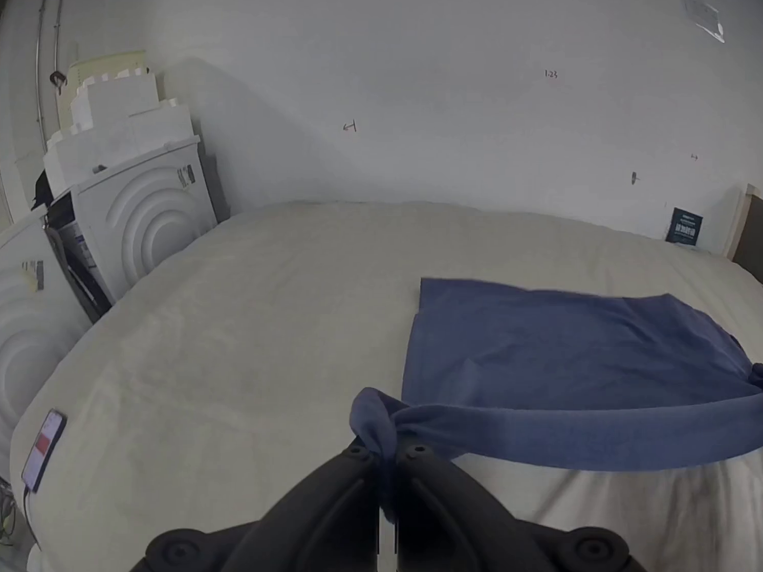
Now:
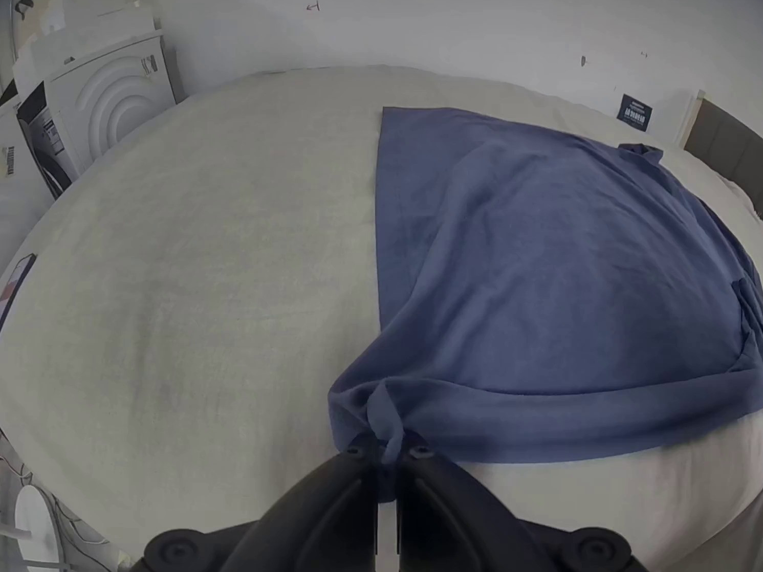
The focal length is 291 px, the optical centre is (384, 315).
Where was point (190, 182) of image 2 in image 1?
[200, 448]
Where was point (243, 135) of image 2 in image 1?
[254, 370]
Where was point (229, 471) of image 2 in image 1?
out of view
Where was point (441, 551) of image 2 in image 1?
on the gripper
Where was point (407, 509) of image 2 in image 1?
on the gripper
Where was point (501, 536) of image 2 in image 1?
on the gripper
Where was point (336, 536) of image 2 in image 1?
on the gripper
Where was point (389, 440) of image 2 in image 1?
on the gripper
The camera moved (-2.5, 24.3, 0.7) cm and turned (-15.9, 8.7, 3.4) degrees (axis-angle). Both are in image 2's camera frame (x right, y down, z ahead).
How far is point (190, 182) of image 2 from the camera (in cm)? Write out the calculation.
Same point in image 1: (200, 448)
Lens distortion: too large to triangulate
Depth by eye ≈ 26.2 cm
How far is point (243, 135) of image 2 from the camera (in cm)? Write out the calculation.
Same point in image 1: (254, 370)
Lens distortion: too large to triangulate
Depth by eye ≈ 33.1 cm
